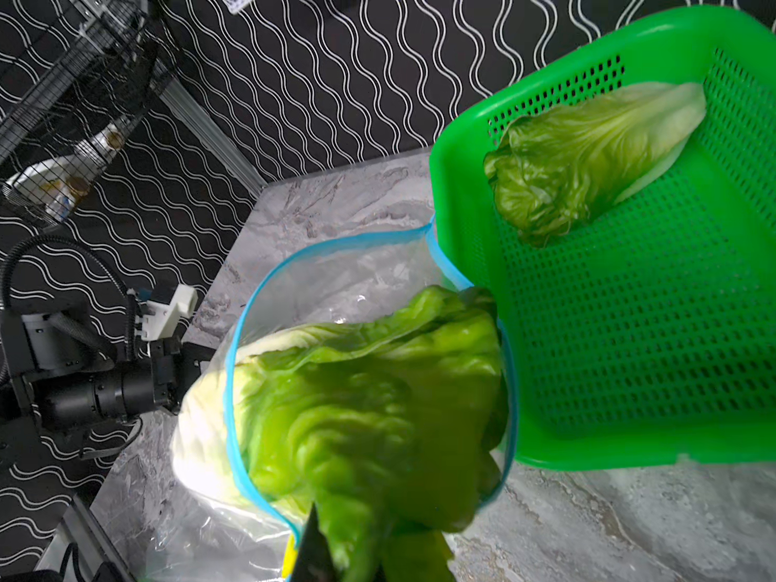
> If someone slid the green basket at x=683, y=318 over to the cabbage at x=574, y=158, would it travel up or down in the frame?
up
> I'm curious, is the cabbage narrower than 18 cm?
yes
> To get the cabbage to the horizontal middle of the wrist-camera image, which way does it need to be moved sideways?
left
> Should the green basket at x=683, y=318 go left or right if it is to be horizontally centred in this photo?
left
